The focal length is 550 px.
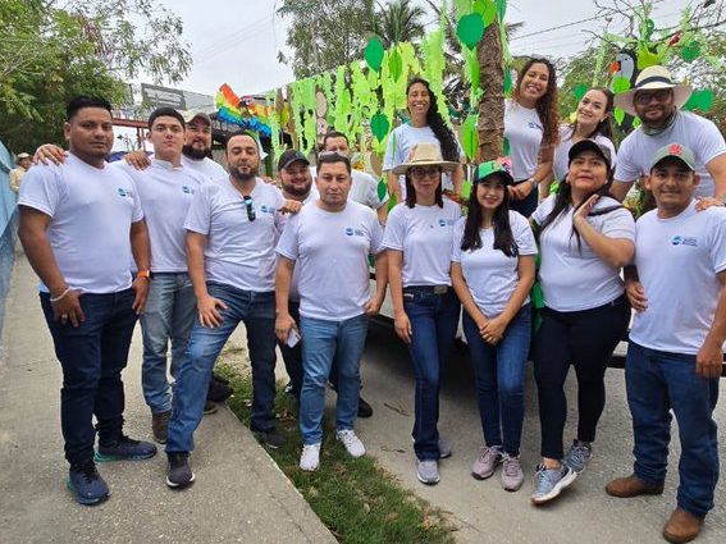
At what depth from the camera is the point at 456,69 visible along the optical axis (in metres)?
7.23

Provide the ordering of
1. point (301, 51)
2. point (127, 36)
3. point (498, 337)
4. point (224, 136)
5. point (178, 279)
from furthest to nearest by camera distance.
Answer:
point (301, 51)
point (127, 36)
point (224, 136)
point (178, 279)
point (498, 337)

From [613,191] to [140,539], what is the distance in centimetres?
282

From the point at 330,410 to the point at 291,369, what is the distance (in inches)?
16.1

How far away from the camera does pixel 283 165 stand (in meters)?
3.16

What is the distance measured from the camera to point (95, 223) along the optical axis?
2.52 meters

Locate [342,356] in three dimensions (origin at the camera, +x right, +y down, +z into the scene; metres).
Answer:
(-0.11, 0.46, 2.99)

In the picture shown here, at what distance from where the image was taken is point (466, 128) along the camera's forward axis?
3131 mm

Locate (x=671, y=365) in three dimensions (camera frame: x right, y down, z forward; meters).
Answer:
(1.27, 0.39, 2.23)

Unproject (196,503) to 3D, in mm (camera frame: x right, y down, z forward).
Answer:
(-742, 1037, 2484)

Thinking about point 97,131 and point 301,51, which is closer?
point 97,131

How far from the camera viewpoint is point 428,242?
278cm

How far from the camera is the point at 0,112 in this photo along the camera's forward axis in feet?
55.9

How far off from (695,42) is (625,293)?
7.80 ft

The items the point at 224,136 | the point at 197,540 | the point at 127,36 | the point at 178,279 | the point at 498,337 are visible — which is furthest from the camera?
the point at 127,36

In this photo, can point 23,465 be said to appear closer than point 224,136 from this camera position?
Yes

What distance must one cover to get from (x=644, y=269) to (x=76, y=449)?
264 centimetres

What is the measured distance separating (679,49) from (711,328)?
8.85 feet

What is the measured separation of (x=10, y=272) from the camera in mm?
8330

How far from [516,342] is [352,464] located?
1.10 meters

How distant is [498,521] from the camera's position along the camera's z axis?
7.98ft

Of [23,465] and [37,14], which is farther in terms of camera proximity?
[37,14]

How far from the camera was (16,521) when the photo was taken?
7.74ft
